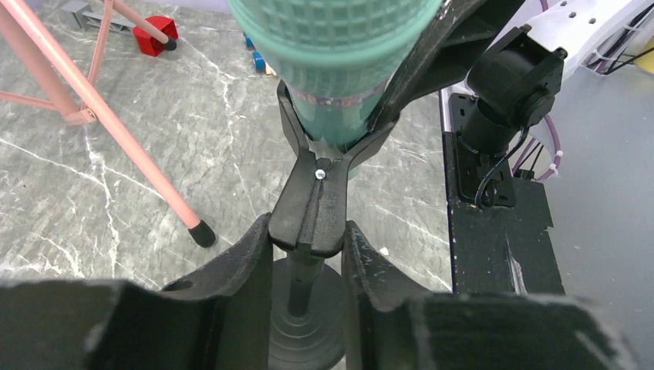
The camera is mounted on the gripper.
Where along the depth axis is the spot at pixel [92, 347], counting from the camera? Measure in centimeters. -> That's 3.3 centimeters.
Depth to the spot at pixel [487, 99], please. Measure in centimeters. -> Its depth is about 37.1 centimeters.
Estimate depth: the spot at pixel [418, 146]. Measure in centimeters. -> I'd say 45.6 centimeters.
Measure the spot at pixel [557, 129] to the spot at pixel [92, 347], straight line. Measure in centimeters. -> Somewhere around 60.0 centimeters.
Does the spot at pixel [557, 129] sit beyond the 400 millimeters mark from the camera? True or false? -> true
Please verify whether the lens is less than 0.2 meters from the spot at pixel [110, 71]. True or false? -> false
